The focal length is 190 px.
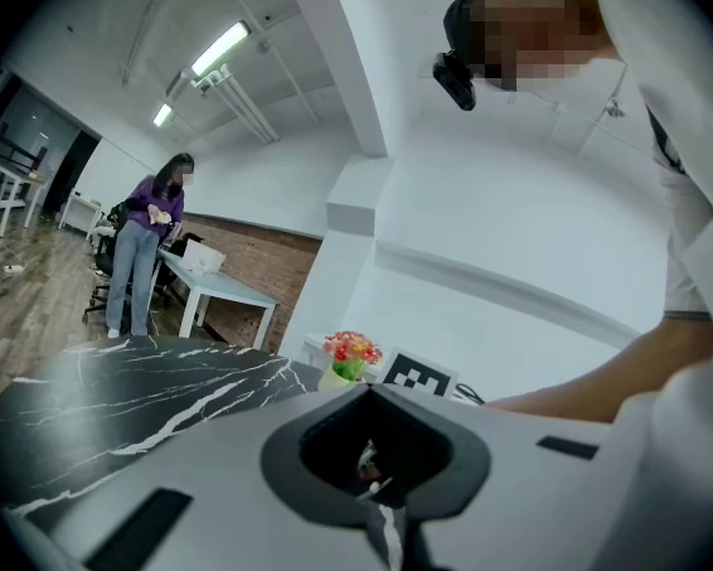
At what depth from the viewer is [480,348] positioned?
1105mm

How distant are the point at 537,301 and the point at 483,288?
17.24 inches

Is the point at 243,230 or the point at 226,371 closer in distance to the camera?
the point at 226,371

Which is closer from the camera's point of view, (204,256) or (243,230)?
(204,256)

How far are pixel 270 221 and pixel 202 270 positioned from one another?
2.732ft

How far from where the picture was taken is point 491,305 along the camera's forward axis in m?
1.141

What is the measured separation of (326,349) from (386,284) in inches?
41.01

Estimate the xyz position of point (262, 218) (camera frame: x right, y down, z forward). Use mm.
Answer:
(-1011, -716, 1895)

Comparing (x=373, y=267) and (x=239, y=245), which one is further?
(x=239, y=245)

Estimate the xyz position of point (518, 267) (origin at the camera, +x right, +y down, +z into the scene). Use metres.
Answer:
(1.050, -0.123, 0.990)

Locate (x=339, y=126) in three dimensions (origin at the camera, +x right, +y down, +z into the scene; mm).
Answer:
(-237, -1926, 1930)

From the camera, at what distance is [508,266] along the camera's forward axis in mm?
1015

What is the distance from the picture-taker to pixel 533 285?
3.063 ft

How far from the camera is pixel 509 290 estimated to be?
3.666ft

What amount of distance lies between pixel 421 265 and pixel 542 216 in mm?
1020

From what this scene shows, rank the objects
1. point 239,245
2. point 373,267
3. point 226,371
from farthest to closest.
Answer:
point 239,245, point 373,267, point 226,371

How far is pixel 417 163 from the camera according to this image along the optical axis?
4.594 feet

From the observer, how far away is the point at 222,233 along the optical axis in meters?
2.327

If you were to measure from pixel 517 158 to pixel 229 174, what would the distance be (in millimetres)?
3643

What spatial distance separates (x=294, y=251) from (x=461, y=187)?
1573 millimetres

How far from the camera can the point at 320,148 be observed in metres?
1.908

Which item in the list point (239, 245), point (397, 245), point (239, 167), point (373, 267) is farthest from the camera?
point (239, 167)

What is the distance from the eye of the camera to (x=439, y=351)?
3.912 feet
